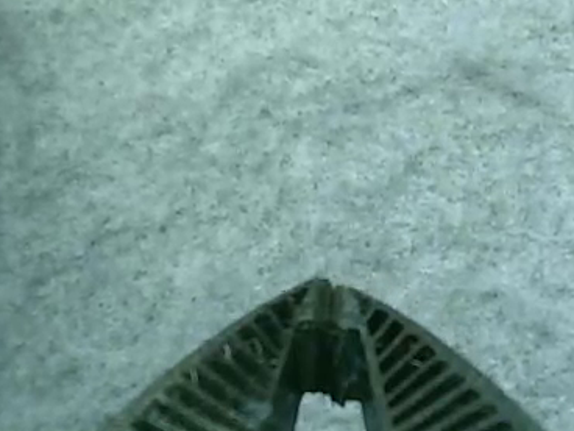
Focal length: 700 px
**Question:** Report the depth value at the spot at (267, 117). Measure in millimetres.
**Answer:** 185 millimeters

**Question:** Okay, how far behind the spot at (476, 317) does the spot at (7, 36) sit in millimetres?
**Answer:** 49 millimeters

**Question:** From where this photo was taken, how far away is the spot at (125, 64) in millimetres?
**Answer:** 198 millimeters

